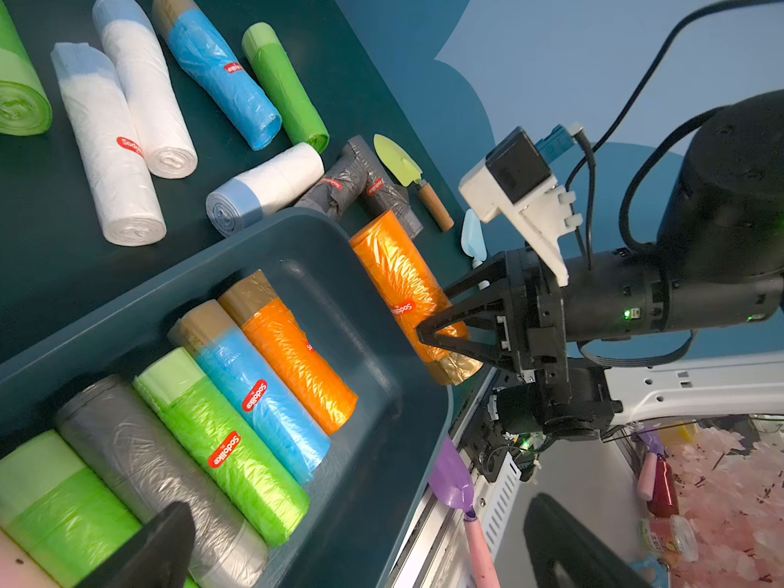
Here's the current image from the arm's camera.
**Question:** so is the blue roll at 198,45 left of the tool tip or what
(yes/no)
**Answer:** Yes

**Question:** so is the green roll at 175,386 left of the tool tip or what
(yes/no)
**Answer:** Yes

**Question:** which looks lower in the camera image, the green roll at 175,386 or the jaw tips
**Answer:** The jaw tips

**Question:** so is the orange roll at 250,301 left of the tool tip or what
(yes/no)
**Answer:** Yes

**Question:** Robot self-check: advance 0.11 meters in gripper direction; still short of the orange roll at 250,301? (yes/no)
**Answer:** Yes

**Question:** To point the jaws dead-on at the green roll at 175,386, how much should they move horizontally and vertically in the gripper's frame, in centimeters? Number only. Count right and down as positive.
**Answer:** [-12, 5]

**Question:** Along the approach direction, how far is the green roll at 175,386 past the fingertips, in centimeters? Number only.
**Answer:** 11

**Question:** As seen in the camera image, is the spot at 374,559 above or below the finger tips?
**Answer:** Below

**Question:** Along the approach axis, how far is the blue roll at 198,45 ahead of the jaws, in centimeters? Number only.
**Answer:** 33

